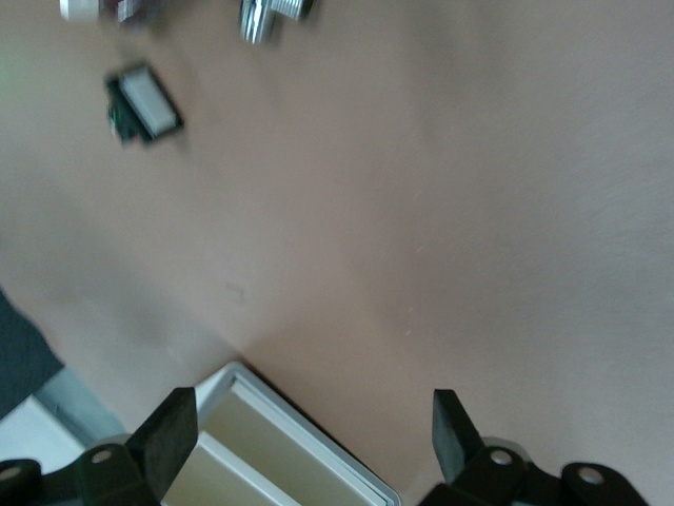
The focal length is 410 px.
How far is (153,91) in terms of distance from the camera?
0.296m

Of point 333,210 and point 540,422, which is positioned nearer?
point 333,210

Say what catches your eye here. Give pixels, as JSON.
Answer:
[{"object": "white cap", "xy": [79, 8]}]

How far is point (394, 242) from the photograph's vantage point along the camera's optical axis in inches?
11.68

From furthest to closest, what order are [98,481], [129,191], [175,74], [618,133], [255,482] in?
[255,482] → [129,191] → [175,74] → [618,133] → [98,481]

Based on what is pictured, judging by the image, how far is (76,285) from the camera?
533 millimetres

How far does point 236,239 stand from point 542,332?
25.7 cm

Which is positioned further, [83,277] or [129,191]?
[83,277]

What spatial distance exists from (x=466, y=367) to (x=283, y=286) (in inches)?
6.79

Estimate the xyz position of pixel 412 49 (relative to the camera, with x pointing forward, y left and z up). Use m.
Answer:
(0.220, -0.039, 0.113)

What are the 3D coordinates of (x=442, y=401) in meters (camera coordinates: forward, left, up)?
(0.139, -0.035, -0.049)

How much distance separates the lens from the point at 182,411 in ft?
0.450

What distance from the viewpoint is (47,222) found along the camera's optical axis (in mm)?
473

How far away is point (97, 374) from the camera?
27.24 inches

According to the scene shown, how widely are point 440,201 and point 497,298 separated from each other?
84 millimetres

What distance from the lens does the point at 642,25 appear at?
17.9 centimetres

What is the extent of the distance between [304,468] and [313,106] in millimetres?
396

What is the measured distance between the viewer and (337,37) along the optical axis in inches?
9.13
